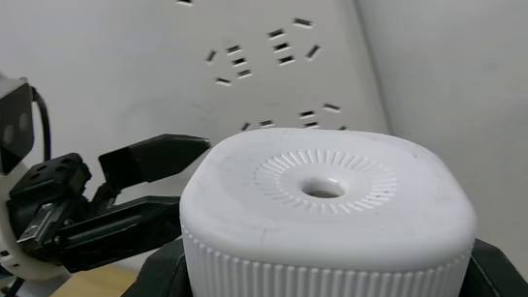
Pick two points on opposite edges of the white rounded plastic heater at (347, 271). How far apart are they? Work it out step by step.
Actual size ≈ 5.0 cm
Endpoints: (187, 264), (463, 277)
Size in pixels = √((463 - 187)² + (277 - 264)²) = 276 px
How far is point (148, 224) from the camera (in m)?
0.173
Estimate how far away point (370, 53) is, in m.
0.183
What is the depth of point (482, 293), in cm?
6.9
